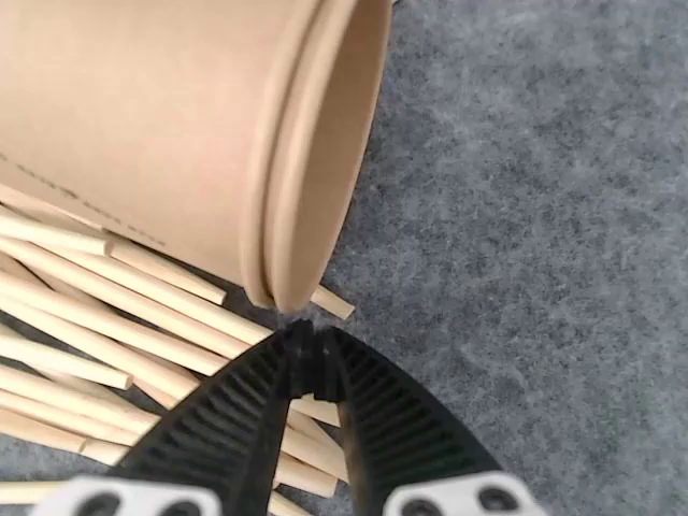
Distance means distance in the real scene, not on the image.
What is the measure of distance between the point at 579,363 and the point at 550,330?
0.012 meters

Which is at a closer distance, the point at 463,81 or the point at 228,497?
the point at 228,497

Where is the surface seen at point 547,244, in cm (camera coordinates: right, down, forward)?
(5.7, -0.4, 14.2)

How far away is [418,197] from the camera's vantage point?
0.143 meters

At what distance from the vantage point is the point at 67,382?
130 millimetres

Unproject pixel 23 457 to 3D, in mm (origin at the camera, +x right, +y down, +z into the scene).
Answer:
(-92, 55, 134)

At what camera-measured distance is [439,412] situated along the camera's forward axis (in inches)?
3.84

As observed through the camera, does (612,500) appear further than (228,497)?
Yes

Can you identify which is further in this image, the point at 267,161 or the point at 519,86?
the point at 519,86

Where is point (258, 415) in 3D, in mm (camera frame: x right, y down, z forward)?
(-19, 31, 95)

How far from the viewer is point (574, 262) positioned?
0.464ft

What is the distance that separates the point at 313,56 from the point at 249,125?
0.014 metres

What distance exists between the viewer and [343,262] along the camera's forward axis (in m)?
0.141

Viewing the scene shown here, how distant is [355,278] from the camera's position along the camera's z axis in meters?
0.140

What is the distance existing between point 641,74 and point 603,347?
8.4 centimetres

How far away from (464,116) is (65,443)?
14.3 cm

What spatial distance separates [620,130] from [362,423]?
0.385 ft

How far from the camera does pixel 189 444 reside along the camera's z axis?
0.284ft

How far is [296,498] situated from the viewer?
0.435 feet

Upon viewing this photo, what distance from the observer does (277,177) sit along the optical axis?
76 millimetres
